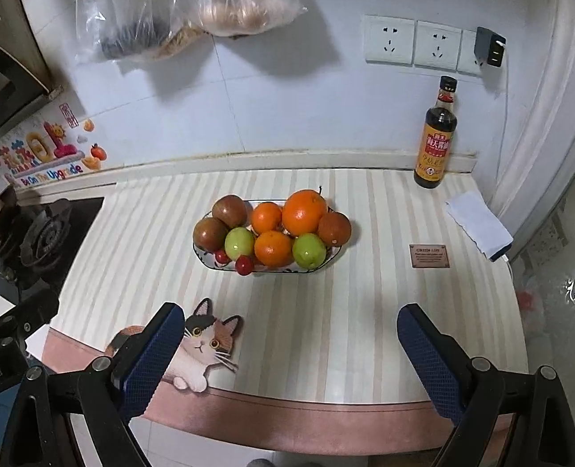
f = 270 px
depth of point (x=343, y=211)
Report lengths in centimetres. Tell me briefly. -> Approximately 52.7 cm.
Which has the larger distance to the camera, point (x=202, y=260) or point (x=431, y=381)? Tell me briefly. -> Point (x=202, y=260) is the more distant one.
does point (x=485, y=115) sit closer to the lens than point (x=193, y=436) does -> Yes
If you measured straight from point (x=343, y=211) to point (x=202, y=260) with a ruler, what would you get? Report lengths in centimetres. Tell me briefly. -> Roughly 28.0 cm in a straight line.
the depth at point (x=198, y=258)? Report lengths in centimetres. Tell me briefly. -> I'd say 50.5 cm.
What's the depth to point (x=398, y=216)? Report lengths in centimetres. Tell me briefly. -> I'd say 50.2 cm.
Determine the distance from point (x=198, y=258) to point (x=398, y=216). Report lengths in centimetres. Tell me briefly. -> ~39.3 cm
